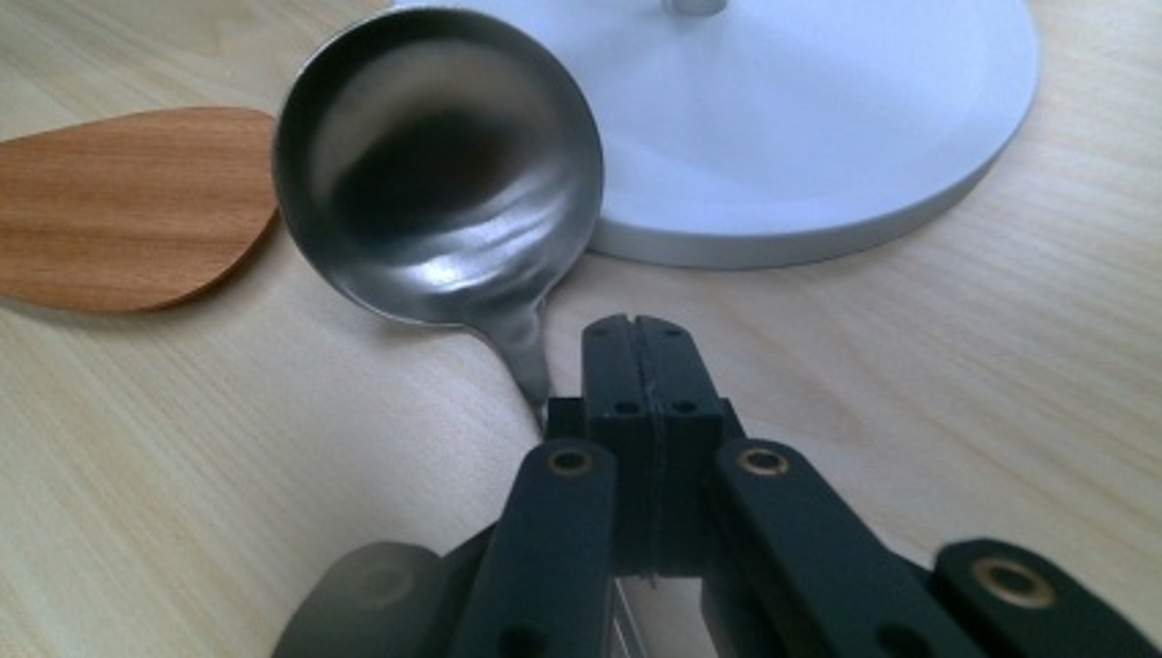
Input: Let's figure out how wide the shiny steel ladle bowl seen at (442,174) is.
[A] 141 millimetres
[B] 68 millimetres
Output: [B] 68 millimetres
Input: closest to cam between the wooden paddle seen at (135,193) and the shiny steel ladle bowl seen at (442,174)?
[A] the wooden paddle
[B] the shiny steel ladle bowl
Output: [B] the shiny steel ladle bowl
